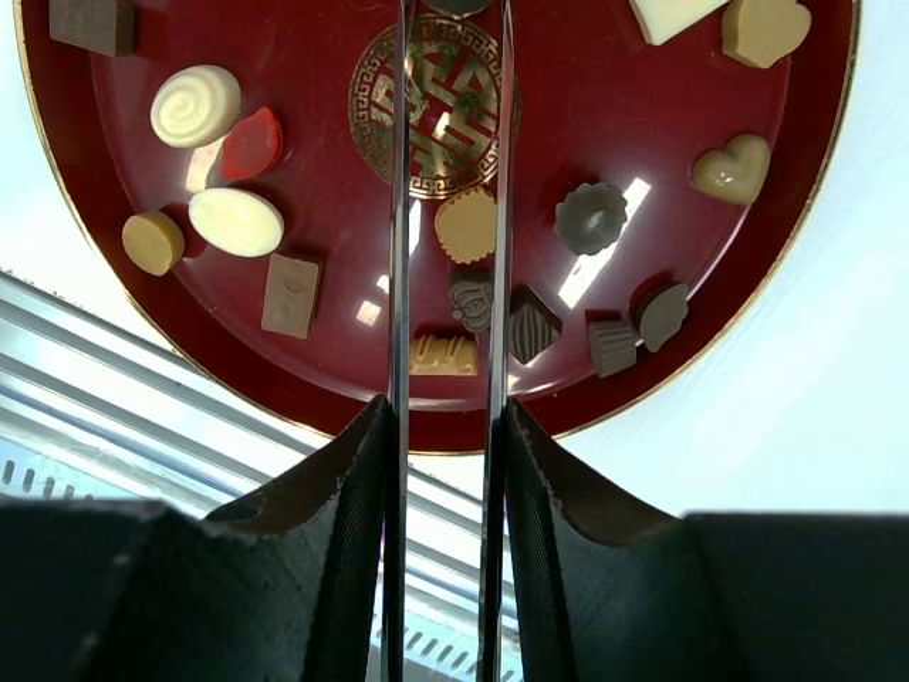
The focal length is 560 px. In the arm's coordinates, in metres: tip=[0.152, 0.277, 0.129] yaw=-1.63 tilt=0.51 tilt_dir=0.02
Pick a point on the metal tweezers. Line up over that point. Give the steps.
Metal tweezers: at (399, 387)
Spot straight below the gripper: (461, 301)
Gap right in the picture ≈ -0.011 m
Gap up in the picture ≈ 0.011 m (as if seen from straight overhead; perspective puts the point's pixel below the landing spot)
Picture right, in the arm's axes = (cos(yaw), sin(yaw)) = (cos(-1.63), sin(-1.63)) = (-0.059, -0.998)
Picture up, in the arm's axes = (-sin(yaw), cos(yaw)) = (0.998, -0.059)
Move = gap right × picture right + gap up × picture up = -0.011 × (-0.059, -0.998) + 0.011 × (0.998, -0.059) = (0.012, 0.010) m
New position = tip + move = (0.152, 0.277) + (0.012, 0.010) = (0.164, 0.287) m
Distance to move = √(0.012² + 0.010²) = 0.016 m
Lined up before moving (within 0.02 m)? 0.016 < 0.02, so yes
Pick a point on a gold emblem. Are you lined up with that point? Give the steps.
Gold emblem: at (452, 60)
Spot straight below the gripper: (461, 301)
Gap right in the picture ≈ -0.005 m
Gap up in the picture ≈ 0.096 m
Picture right, in the arm's axes = (cos(yaw), sin(yaw)) = (cos(-1.63), sin(-1.63)) = (-0.059, -0.998)
Picture up, in the arm's axes = (-sin(yaw), cos(yaw)) = (0.998, -0.059)
Move = gap right × picture right + gap up × picture up = -0.005 × (-0.059, -0.998) + 0.096 × (0.998, -0.059) = (0.096, -0.001) m
New position = tip + move = (0.152, 0.277) + (0.096, -0.001) = (0.248, 0.276) m
Distance to move = √(0.096² + (-0.001)²) = 0.096 m
Lined up (within 0.02 m)? 0.096 ≥ 0.02, so no
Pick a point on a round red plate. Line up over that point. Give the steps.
Round red plate: at (619, 112)
Spot straight below the gripper: (461, 301)
Gap right in the picture ≈ 0.064 m
Gap up in the picture ≈ 0.077 m
Picture right, in the arm's axes = (cos(yaw), sin(yaw)) = (cos(-1.63), sin(-1.63)) = (-0.059, -0.998)
Picture up, in the arm's axes = (-sin(yaw), cos(yaw)) = (0.998, -0.059)
Move = gap right × picture right + gap up × picture up = 0.064 × (-0.059, -0.998) + 0.077 × (0.998, -0.059) = (0.073, -0.068) m
New position = tip + move = (0.152, 0.277) + (0.073, -0.068) = (0.225, 0.209) m
Distance to move = √(0.073² + (-0.068)²) = 0.100 m
Lined up before moving (within 0.02 m)? 0.100 ≥ 0.02, so no
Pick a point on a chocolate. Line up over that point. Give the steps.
Chocolate: at (100, 27)
Spot straight below the gripper: (461, 301)
Gap right in the picture ≈ -0.132 m
Gap up in the picture ≈ 0.104 m
Picture right, in the arm's axes = (cos(yaw), sin(yaw)) = (cos(-1.63), sin(-1.63)) = (-0.059, -0.998)
Picture up, in the arm's axes = (-sin(yaw), cos(yaw)) = (0.998, -0.059)
Move = gap right × picture right + gap up × picture up = -0.132 × (-0.059, -0.998) + 0.104 × (0.998, -0.059) = (0.112, 0.126) m
New position = tip + move = (0.152, 0.277) + (0.112, 0.126) = (0.264, 0.403) m
Distance to move = √(0.112² + 0.126²) = 0.169 m
Lined up before moving (within 0.02 m)? 0.169 ≥ 0.02, so no
